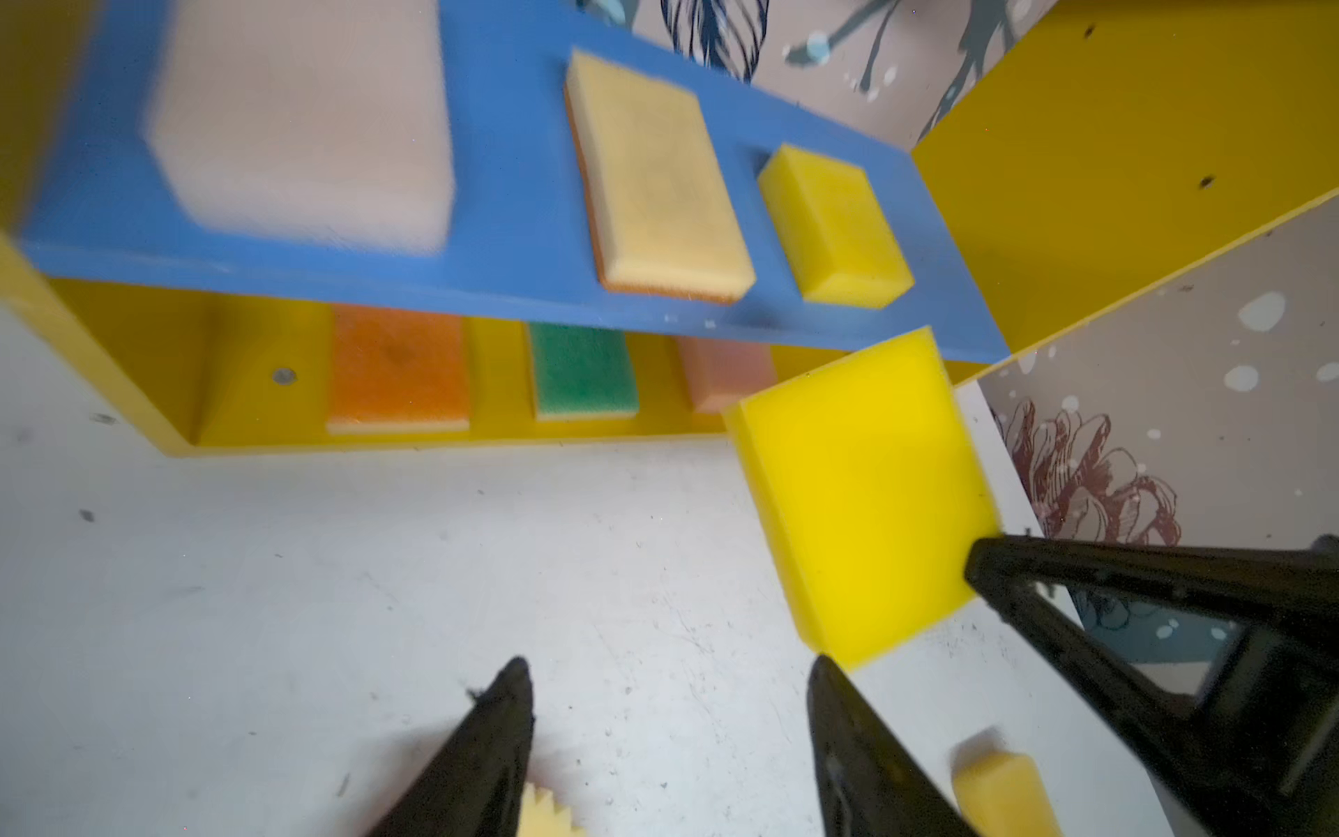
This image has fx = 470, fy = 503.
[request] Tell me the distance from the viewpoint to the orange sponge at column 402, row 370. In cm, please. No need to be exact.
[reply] ~26 centimeters
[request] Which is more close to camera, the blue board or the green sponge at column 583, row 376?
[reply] The blue board
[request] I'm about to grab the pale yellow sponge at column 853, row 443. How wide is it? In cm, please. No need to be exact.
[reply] ~7 centimeters
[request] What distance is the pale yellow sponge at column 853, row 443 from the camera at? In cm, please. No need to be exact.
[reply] ~15 centimeters
